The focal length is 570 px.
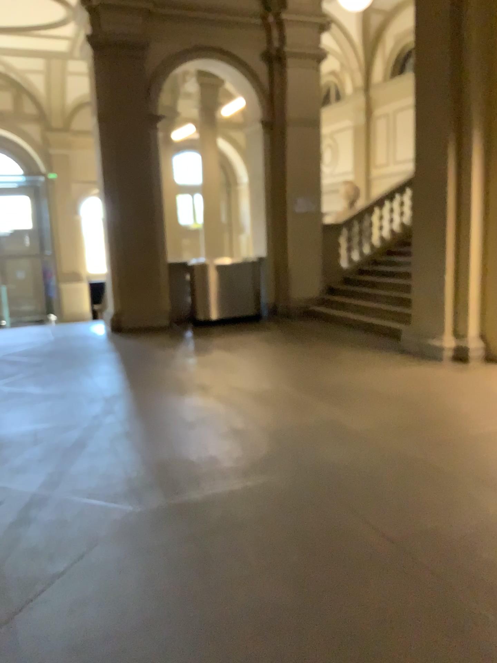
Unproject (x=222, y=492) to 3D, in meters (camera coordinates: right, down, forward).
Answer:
(-0.15, 0.92, 3.19)

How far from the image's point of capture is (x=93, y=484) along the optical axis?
10.9ft

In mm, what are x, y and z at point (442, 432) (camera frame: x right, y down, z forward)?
(1345, 717, 3939)

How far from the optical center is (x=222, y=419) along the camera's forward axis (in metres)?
4.38

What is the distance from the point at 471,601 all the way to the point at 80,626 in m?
1.51

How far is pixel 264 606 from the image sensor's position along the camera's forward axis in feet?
7.25

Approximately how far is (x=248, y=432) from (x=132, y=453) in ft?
2.78

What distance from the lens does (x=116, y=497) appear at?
3.16m

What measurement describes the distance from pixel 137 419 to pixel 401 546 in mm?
2436

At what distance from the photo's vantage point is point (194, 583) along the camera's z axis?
237 centimetres

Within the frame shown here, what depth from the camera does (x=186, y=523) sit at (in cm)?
285

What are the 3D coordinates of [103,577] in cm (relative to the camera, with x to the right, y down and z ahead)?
(-63, 106, 243)

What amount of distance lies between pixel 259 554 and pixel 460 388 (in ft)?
9.84

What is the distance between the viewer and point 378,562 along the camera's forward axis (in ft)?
8.09

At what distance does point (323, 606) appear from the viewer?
2193 millimetres

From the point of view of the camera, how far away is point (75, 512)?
299 cm
